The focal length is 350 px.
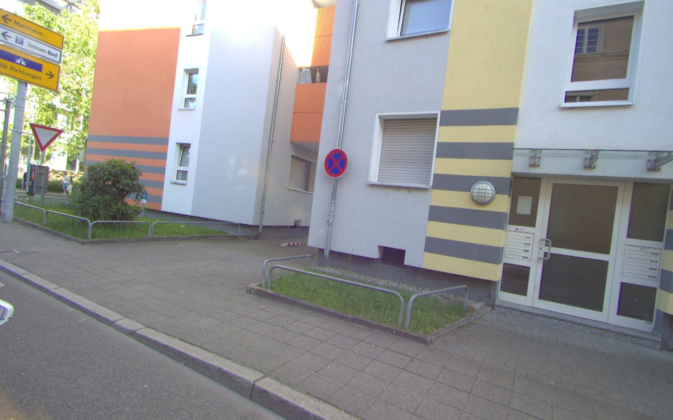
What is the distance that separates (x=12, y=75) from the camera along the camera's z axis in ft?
30.0

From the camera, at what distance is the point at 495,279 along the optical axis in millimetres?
5699

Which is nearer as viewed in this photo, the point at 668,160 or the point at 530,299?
the point at 668,160

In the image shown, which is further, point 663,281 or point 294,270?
point 294,270

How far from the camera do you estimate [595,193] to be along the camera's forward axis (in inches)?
260

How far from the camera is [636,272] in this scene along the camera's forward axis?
16.9ft

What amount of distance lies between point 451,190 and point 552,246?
181 cm

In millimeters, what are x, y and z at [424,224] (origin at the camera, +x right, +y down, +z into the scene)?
(1583, 91, 6341)

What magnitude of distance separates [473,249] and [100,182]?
9121 millimetres

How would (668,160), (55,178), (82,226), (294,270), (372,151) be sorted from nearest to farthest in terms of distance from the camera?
(668,160)
(372,151)
(294,270)
(82,226)
(55,178)

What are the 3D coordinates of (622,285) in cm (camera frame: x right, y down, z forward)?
(427, 95, 519)

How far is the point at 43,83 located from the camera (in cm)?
971

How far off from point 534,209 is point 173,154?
12682mm

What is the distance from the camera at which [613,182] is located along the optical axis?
17.5 feet

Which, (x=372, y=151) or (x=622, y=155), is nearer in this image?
(x=622, y=155)

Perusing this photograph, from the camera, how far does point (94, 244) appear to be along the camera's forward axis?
8.01 metres

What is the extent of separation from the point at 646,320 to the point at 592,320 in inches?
25.4

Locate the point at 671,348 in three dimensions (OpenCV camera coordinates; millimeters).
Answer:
(4510, 1686, 4677)

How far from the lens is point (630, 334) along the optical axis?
4.90 m

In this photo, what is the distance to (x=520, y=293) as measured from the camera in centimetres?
593

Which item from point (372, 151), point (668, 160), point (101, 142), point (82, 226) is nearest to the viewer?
point (668, 160)

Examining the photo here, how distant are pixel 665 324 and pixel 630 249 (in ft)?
3.50

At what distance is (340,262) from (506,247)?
322cm
